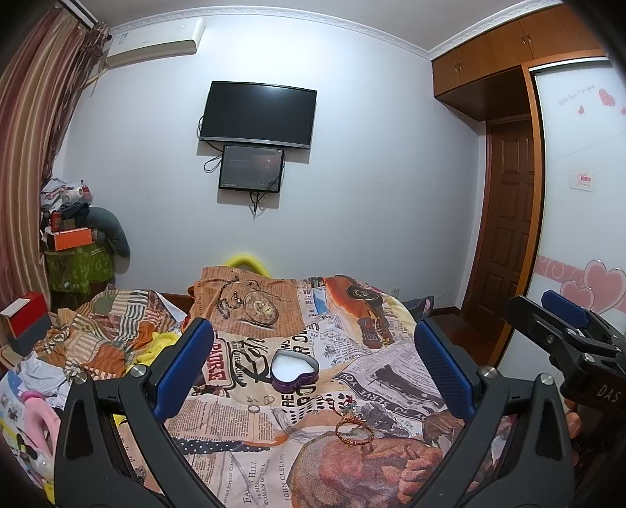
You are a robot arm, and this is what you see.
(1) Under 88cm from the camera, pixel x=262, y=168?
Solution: no
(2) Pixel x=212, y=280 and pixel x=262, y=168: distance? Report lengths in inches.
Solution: 35.9in
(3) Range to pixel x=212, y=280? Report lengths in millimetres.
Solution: 769mm
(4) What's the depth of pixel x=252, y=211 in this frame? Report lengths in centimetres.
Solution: 154.9cm
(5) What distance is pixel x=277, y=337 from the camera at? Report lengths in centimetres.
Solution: 67.1cm
